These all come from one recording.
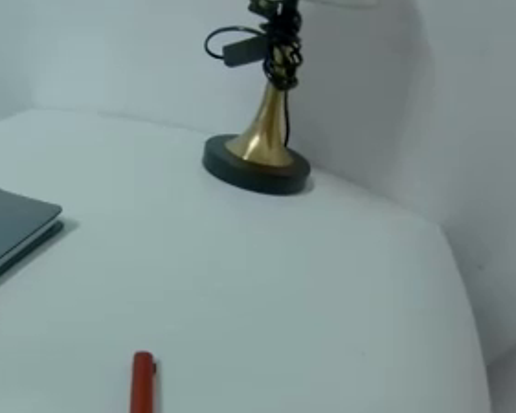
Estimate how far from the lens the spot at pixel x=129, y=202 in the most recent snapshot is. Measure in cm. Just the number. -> 25.6
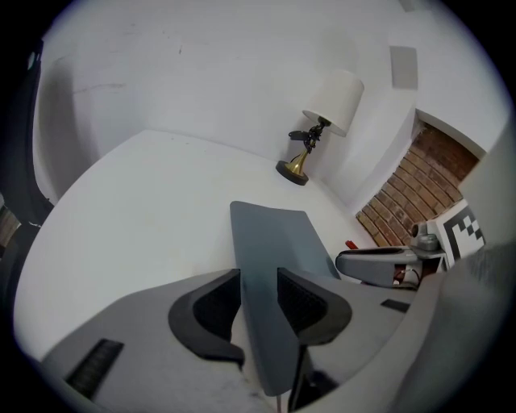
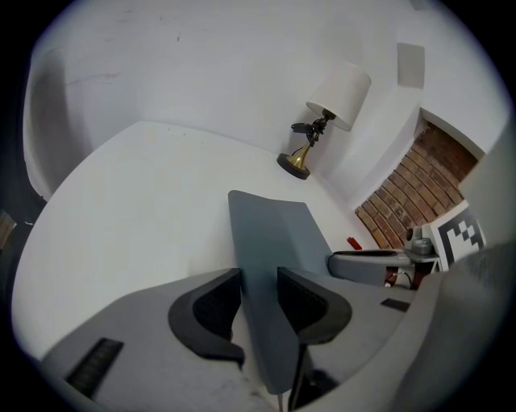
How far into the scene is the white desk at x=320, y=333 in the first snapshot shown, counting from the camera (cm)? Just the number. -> 18.8
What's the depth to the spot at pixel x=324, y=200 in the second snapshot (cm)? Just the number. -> 41.4
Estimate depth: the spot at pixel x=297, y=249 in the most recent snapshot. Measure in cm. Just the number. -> 15.5
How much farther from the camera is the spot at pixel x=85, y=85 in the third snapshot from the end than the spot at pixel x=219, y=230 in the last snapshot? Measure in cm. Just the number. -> 36.0
